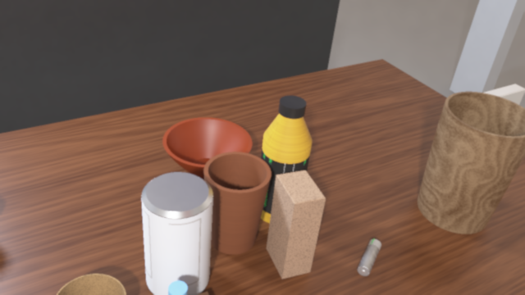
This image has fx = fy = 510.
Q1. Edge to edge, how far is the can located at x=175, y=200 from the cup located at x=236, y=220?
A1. around 1.8 centimeters

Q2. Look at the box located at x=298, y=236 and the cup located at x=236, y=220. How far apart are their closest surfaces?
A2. around 0.7 centimeters

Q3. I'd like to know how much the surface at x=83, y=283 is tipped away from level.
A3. around 90 degrees

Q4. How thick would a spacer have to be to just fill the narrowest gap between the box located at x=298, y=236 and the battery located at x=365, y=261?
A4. around 5.3 centimeters

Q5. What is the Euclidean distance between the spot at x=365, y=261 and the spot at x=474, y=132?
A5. around 18.8 centimeters

